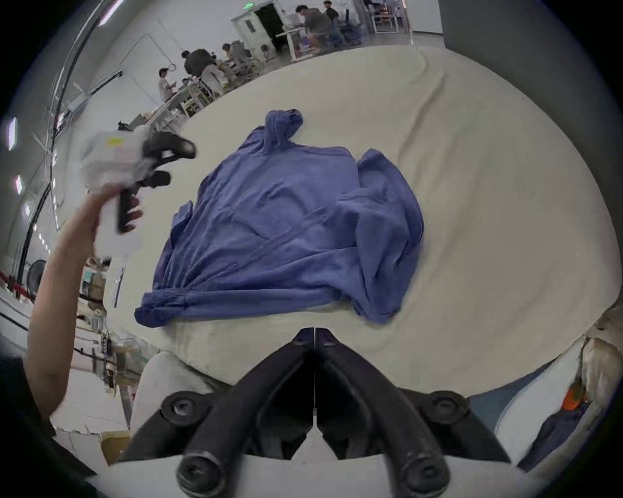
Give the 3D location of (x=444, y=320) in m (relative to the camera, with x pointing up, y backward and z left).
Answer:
(-0.076, -0.157, -0.139)

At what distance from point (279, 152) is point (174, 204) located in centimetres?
36.6

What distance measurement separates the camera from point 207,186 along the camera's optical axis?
39.1cm

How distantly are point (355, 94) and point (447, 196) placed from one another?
371 millimetres

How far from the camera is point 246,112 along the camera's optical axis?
542 millimetres

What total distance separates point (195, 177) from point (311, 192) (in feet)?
1.339

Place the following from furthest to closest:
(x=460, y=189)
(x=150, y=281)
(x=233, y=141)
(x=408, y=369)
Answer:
(x=233, y=141), (x=150, y=281), (x=460, y=189), (x=408, y=369)

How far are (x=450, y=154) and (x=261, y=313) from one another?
36.9cm

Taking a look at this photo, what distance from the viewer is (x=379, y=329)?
18.1 centimetres

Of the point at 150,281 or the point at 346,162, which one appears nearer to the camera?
the point at 346,162

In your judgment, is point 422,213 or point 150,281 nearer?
point 422,213

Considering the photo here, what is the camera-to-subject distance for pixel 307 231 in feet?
0.826

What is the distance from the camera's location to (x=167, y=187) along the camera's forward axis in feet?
1.767

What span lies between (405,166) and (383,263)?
0.516 ft

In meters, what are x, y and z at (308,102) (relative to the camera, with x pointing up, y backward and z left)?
(0.406, -0.419, 0.010)

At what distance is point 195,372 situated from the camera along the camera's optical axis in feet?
0.777

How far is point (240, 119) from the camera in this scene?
20.81 inches

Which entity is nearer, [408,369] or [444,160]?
[408,369]

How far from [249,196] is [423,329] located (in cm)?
32.6

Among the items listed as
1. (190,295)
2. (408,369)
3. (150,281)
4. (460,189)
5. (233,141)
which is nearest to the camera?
(408,369)

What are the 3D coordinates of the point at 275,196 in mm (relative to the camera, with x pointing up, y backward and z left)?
(85, -299, 59)

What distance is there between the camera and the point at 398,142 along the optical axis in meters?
0.261

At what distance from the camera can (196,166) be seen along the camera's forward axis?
1.627 ft
